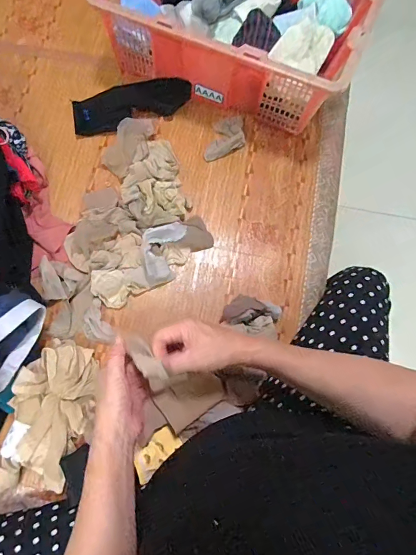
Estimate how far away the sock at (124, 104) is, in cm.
70.5
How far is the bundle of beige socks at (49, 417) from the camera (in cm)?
55.3
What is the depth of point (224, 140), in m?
0.684
